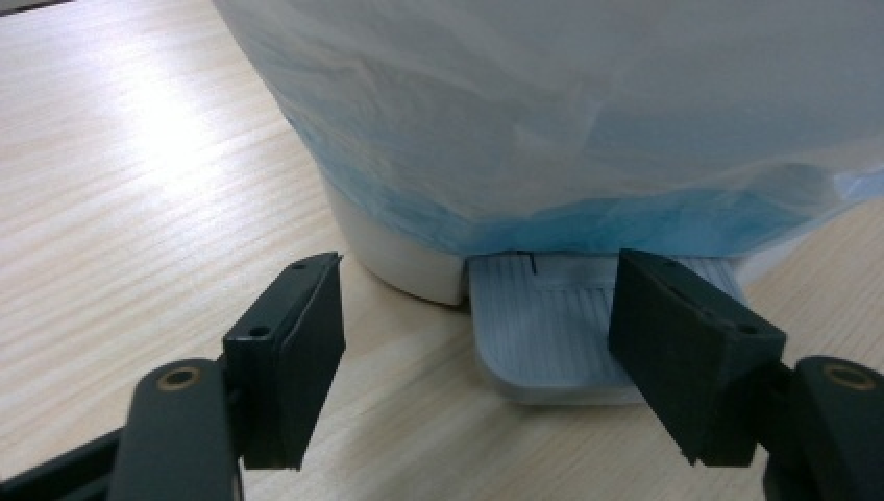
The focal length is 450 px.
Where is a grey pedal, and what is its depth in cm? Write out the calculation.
Pixel: (541, 295)
Opposite edges: (477, 338), (607, 324)
Apparent size = sqrt((607 - 477)^2 + (338 - 324)^2) = 131 px
Physical size ≈ 2.9 cm
Distance = focal length * physical size / apparent size = 450 * 2.9 / 131 = 10.0 cm
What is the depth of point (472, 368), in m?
0.133
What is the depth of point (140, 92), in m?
0.236
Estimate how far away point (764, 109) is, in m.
0.061
